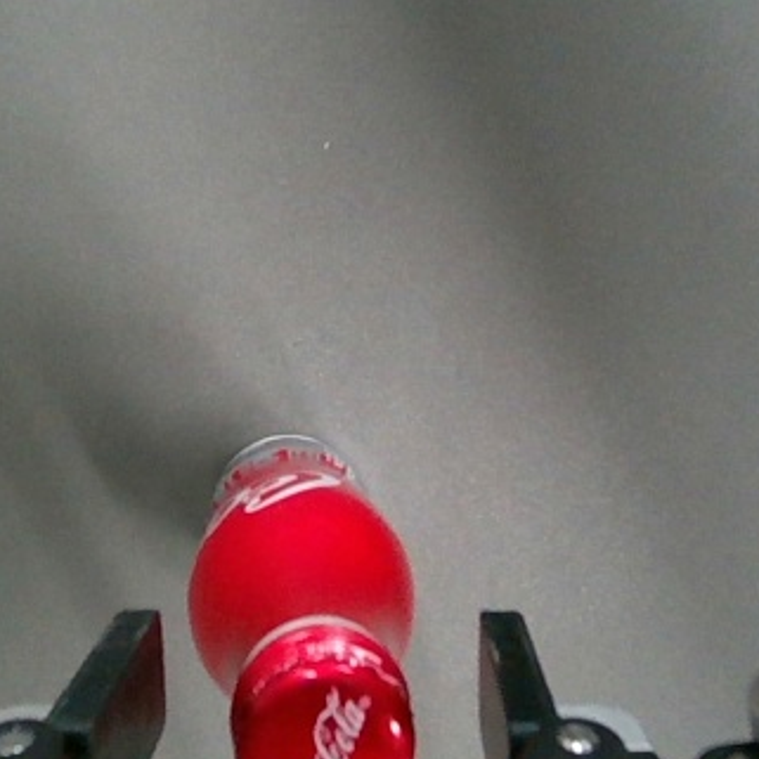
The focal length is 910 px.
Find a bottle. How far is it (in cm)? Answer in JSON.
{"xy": [336, 710], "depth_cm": 12.3}
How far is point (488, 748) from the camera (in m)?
0.138
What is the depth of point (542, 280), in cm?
32.1
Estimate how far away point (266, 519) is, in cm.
18.6
